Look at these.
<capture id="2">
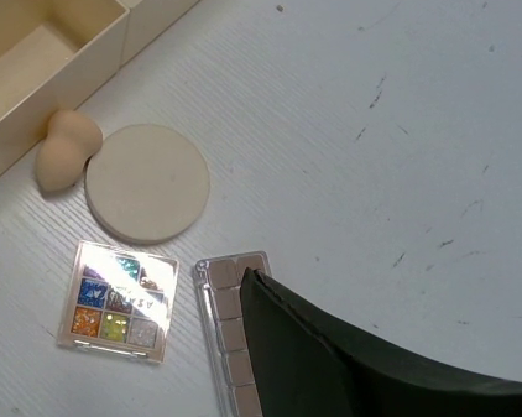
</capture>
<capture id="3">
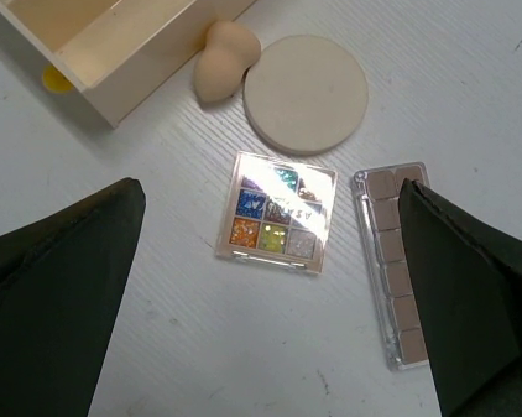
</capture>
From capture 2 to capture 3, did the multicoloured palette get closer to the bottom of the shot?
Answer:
no
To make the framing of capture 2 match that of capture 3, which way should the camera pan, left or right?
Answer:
left
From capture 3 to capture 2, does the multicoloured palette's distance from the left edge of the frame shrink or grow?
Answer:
shrink
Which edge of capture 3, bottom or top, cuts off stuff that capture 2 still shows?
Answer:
top
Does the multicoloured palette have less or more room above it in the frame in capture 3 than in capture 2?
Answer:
less
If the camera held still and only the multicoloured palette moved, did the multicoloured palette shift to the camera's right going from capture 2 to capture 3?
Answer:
yes
